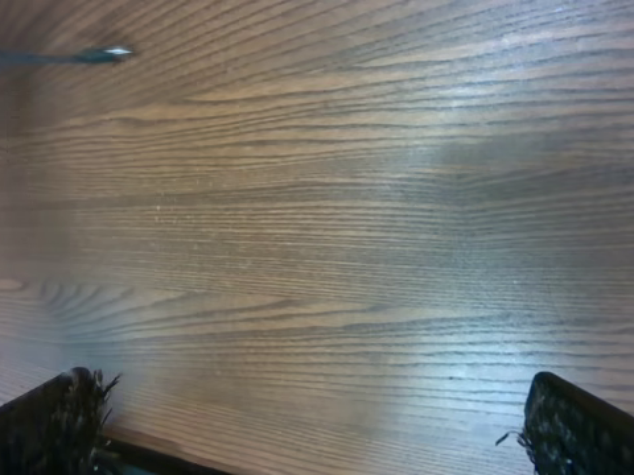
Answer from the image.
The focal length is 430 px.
How far is it from the spot at column 333, row 107 over to the spot at column 521, row 147?
1) 0.116 m
2) 0.079 m
1)
How far is it from the spot at column 247, row 41 over to the spot at column 115, row 317?
1) 0.573 m
2) 0.312 m
3) 1.933 m
4) 1.052 m
2)
How far is it from the spot at column 21, row 437 over to the spot at column 383, row 44?
1) 0.056 m
2) 0.253 m
3) 0.118 m
2)
